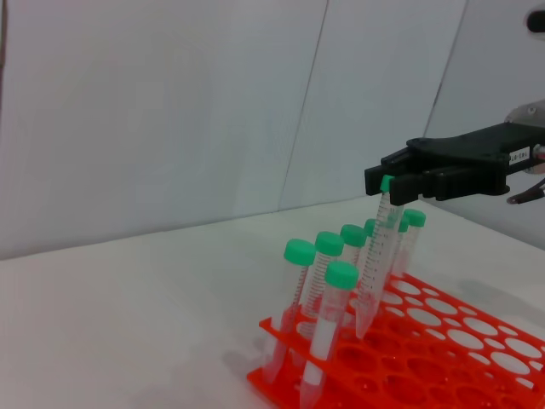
For this image, determine the depth of point x=25, y=273. Report lengths in cm. No need to be exact. Use a full sentence. The distance from the camera to point x=25, y=273 comes out to 47 centimetres.
Which one's nearer, point x=139, y=83 or point x=269, y=15? Use a full sentence. Of point x=139, y=83 and point x=269, y=15, the lower depth value goes to point x=139, y=83.
Is point x=398, y=257 farther from the camera than point x=388, y=75, or is it the other way around? Use a full sentence. Between point x=398, y=257 and point x=388, y=75, the more distant from the lens is point x=388, y=75.
